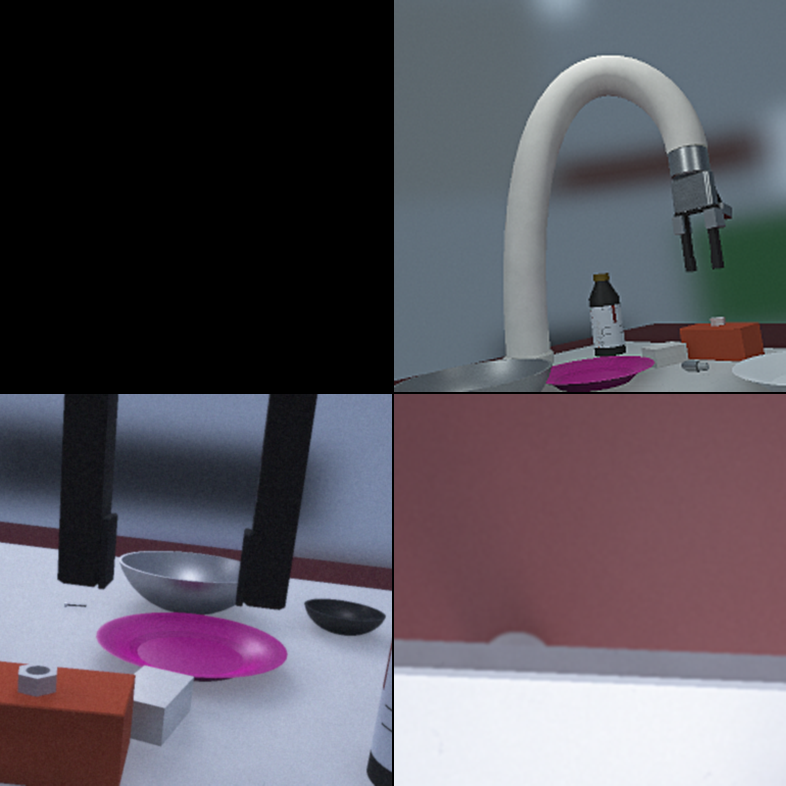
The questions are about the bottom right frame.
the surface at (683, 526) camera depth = 828 millimetres
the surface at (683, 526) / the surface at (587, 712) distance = 606 millimetres
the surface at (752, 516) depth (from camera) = 813 millimetres
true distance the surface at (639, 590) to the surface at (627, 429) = 184 millimetres
